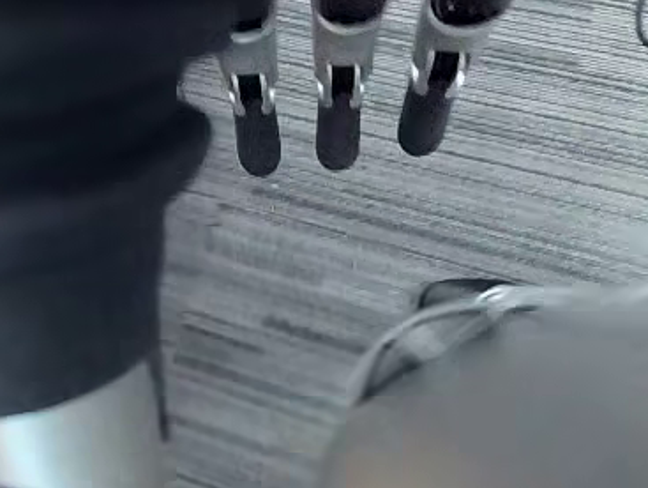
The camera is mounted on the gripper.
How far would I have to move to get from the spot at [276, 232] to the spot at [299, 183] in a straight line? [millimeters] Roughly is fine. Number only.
62
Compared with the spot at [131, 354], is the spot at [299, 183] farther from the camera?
yep
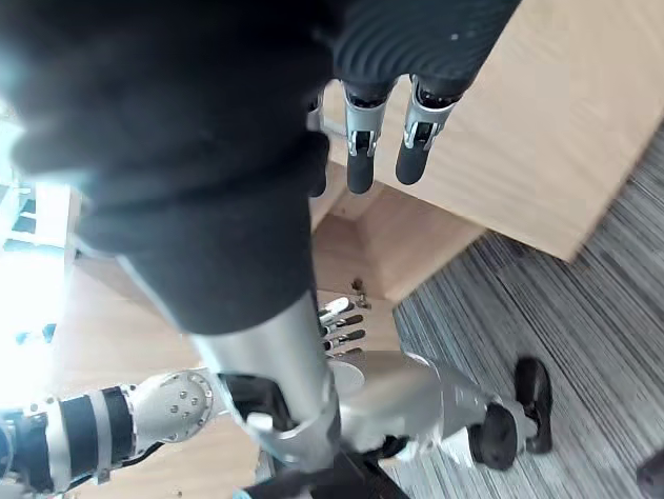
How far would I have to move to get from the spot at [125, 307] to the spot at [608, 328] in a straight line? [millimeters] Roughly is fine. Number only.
909
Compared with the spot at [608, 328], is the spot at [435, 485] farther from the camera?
yep
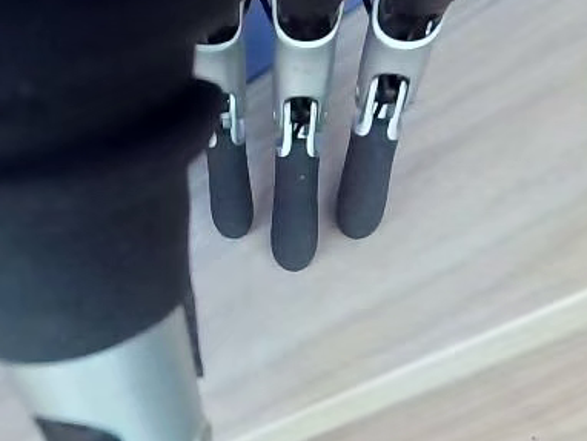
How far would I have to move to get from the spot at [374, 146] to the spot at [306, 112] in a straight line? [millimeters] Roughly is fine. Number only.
18
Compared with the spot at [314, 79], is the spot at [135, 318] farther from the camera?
nope
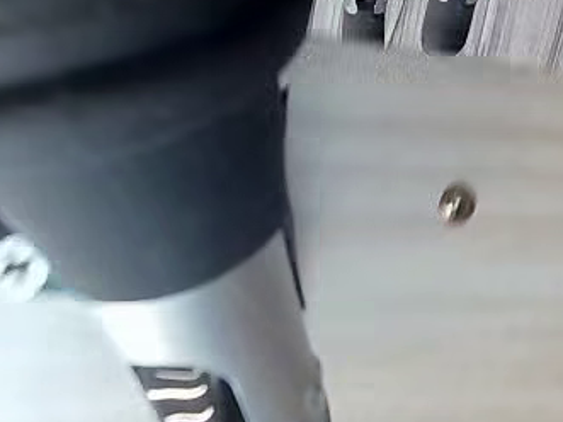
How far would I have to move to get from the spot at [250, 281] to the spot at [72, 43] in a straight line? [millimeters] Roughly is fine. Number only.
35
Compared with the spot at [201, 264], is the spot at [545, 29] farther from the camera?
yep
